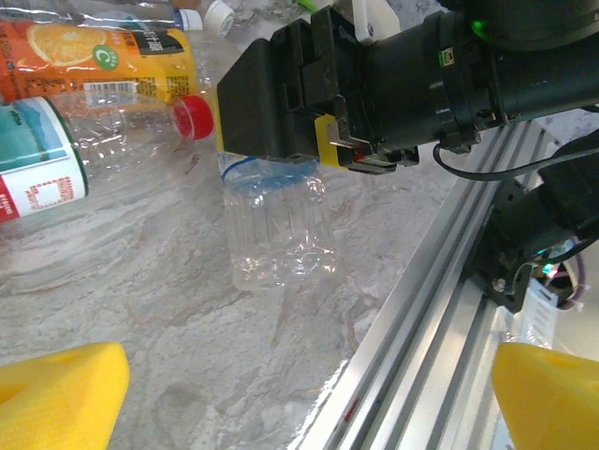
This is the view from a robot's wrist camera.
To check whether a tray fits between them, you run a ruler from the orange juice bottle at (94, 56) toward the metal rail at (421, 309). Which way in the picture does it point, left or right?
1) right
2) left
1) right
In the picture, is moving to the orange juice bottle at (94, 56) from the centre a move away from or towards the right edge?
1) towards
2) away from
2) away from
